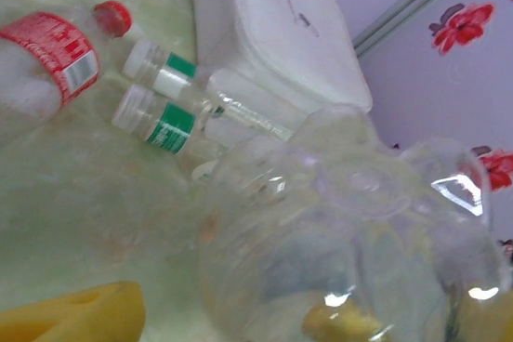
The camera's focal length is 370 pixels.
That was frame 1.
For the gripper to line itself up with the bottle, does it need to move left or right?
left
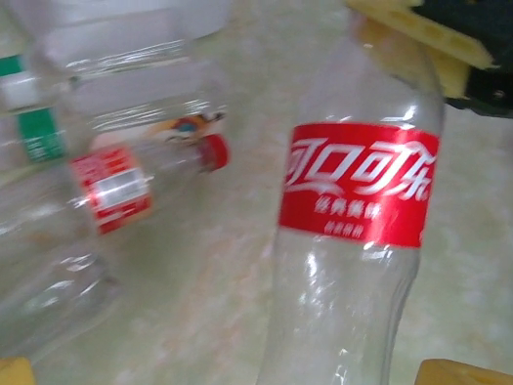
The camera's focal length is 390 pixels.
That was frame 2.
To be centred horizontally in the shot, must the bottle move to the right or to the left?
left
